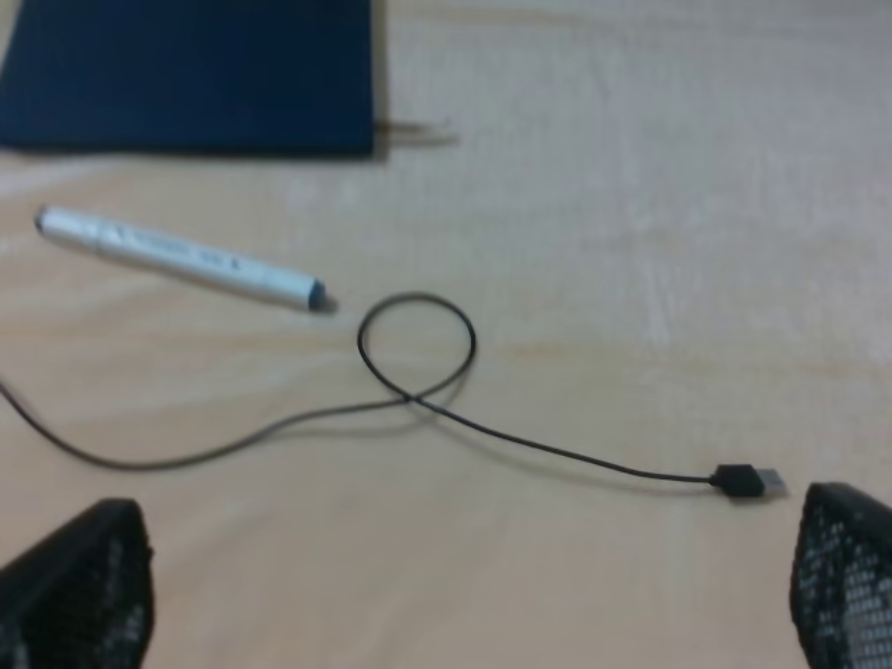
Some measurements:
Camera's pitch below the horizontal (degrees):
56
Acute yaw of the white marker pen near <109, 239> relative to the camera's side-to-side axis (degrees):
16
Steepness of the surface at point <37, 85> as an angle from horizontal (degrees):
1
